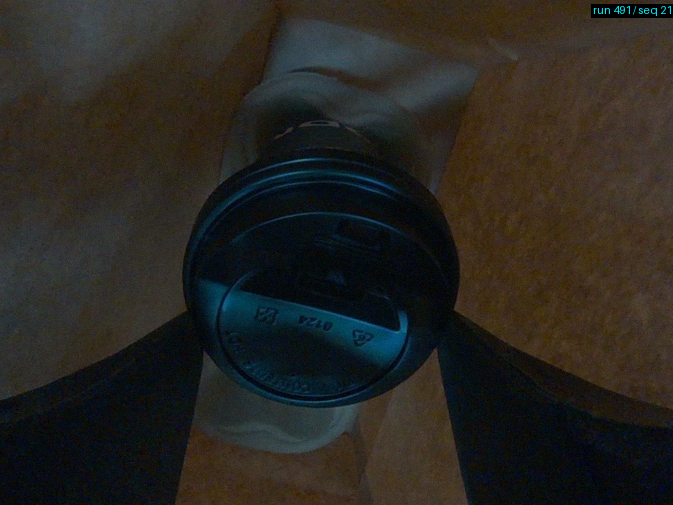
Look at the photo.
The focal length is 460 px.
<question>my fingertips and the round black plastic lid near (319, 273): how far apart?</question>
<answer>0.036 m</answer>
